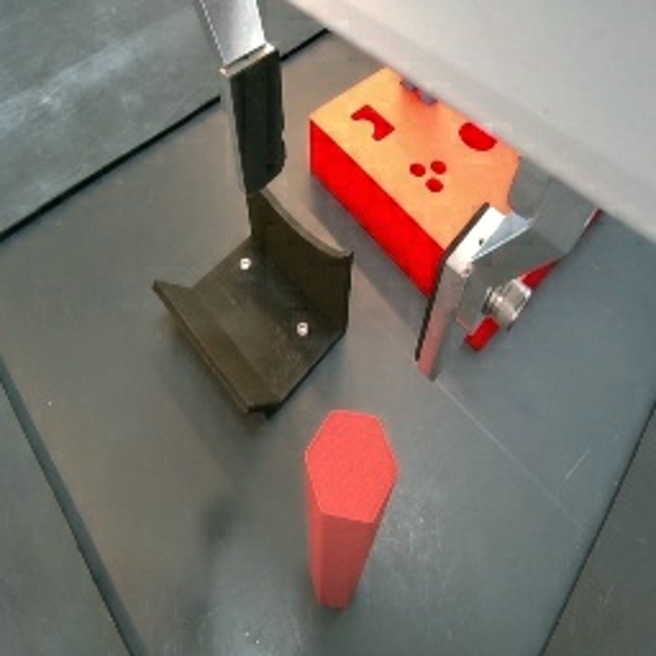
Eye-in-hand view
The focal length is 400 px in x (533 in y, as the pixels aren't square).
Relative to the camera, the surface at <439, 198> sits at a depth of 0.34 m.
The board at <385, 160> lies at roughly 0.36 m from the camera.
The distance of the surface at <439, 198> from the board at <385, 160> is about 0.06 m.
Comparing how far the dark curved fixture at <260, 321> and the surface at <52, 103> are from the camera, the nearer is the dark curved fixture at <260, 321>.
The surface at <588, 529> sits 0.27 m from the camera.
The surface at <293, 39> appears at a camera distance of 0.53 m.
